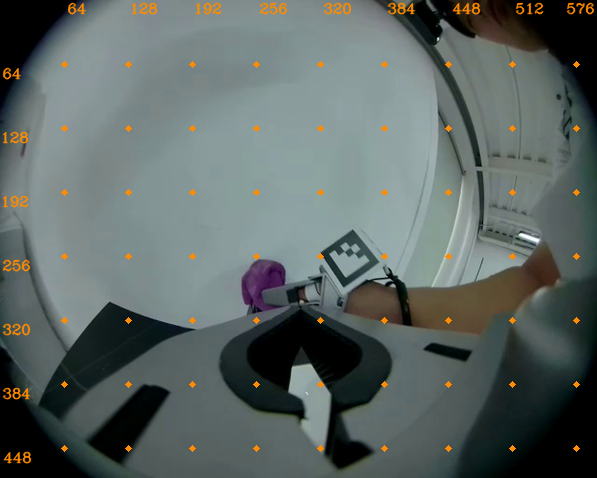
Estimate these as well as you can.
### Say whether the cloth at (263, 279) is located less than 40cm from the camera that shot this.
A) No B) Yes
B

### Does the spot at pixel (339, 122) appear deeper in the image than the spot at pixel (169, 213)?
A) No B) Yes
B

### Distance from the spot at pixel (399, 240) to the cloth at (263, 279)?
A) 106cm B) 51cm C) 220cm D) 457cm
B

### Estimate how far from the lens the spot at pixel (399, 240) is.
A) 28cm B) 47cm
B

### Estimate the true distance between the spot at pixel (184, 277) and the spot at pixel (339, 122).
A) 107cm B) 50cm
B

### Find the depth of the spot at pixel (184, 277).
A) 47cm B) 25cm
B

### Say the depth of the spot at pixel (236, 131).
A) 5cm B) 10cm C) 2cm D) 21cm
D

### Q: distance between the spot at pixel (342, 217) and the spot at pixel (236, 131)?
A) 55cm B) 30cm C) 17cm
B

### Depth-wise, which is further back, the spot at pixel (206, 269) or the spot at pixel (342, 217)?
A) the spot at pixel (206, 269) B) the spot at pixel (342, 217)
B

